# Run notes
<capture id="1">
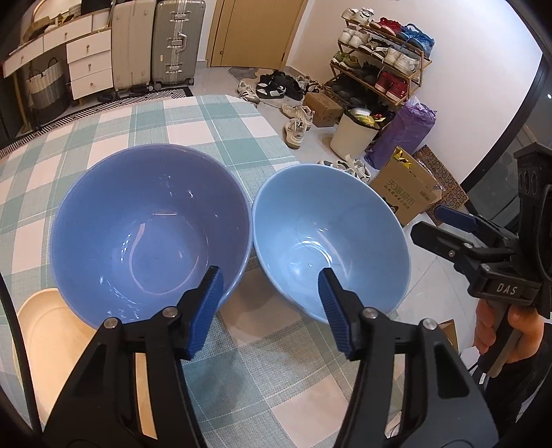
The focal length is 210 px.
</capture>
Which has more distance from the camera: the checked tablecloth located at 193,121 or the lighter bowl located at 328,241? the checked tablecloth
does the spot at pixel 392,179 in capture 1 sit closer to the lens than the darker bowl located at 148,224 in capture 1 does nope
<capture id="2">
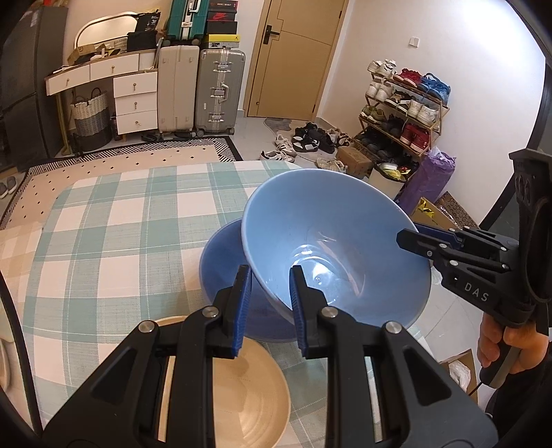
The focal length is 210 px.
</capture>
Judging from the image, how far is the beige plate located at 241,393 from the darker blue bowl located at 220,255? about 0.211 meters
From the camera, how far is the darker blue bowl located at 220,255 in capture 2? about 0.308 meters
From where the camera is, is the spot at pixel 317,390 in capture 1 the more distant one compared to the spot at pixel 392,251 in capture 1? nope
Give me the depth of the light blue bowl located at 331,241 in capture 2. about 0.227 meters
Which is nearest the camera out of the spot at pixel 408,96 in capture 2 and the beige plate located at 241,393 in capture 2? the beige plate located at 241,393 in capture 2
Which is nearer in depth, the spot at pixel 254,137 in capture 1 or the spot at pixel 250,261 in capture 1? the spot at pixel 250,261 in capture 1
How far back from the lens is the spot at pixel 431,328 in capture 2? about 0.866 meters
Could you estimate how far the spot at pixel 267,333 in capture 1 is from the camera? about 0.218 meters
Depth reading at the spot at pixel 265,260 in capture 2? about 0.179 meters
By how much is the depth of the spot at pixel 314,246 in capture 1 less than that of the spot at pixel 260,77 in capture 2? 1.856 meters
